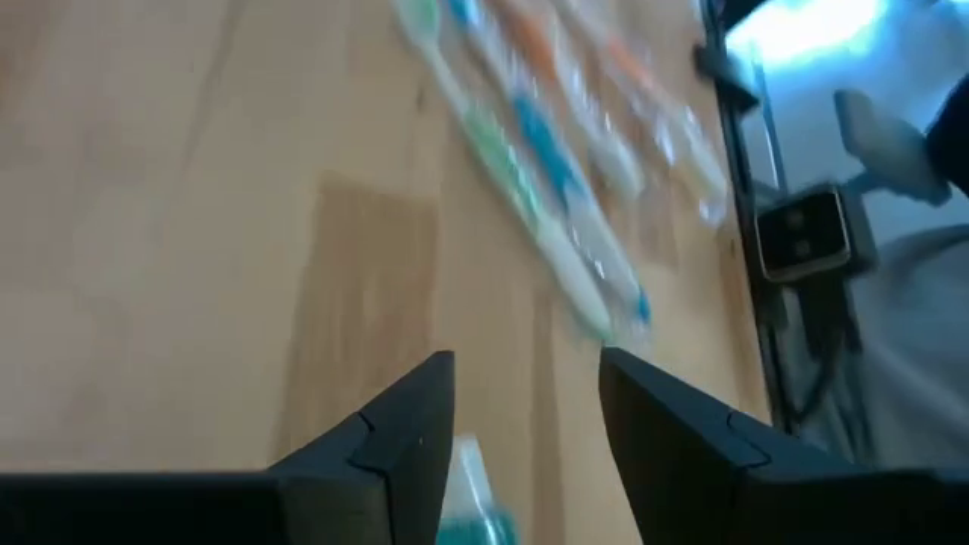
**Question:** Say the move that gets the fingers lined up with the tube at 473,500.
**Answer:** 1.5 cm to the left and 5.8 cm down

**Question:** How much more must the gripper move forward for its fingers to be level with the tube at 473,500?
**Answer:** 1.9 cm

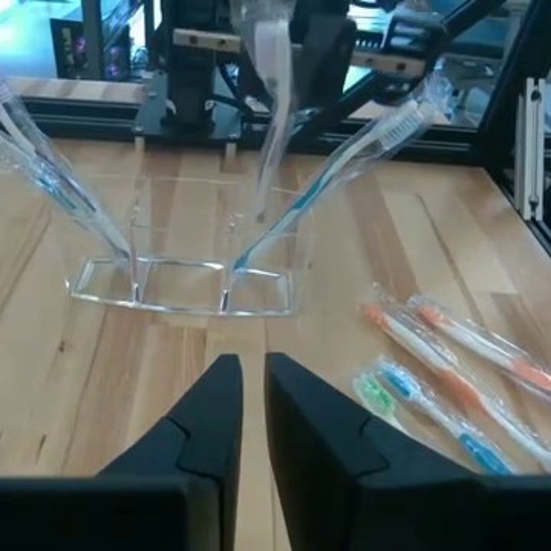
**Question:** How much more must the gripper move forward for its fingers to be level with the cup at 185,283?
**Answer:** 28.7 cm

